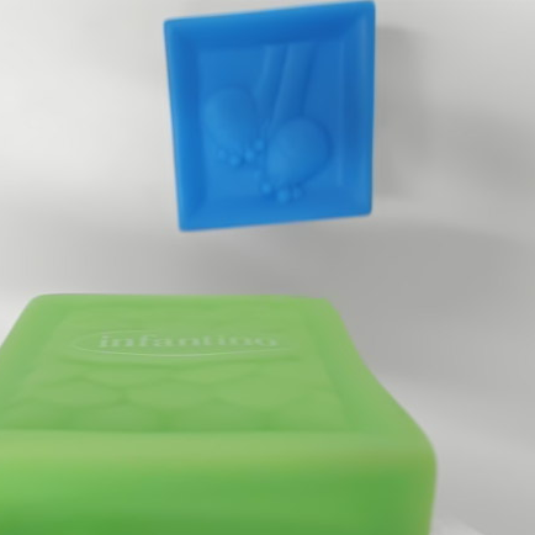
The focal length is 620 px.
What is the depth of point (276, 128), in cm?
16.8
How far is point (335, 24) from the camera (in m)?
0.158
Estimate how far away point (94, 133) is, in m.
0.215
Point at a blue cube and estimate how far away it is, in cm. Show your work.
Location: (273, 85)
Edge pixels: (173, 123), (372, 108)
Span in pixels = √((372 − 173)² + (123 − 108)²) = 200 px
True span ≈ 5.2 cm
Depth = focal length × true span / span in pixels = 620 × 5.2 / 200 = 16.1 cm
